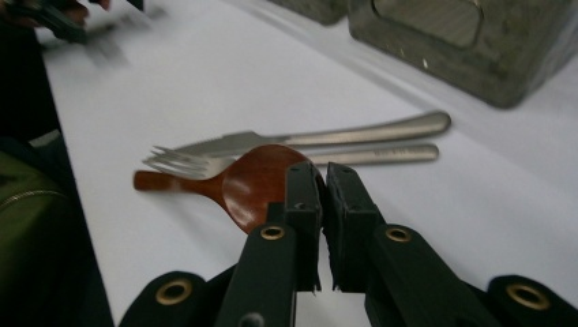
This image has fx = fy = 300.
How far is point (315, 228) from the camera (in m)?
0.074
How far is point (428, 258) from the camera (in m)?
0.061
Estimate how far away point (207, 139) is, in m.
0.237
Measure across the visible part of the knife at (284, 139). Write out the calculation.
Actual span ≈ 20.0 cm
Endpoints: (178, 151), (450, 122)
Apparent span = √((450 − 178)² + (151 − 122)²) = 274 px
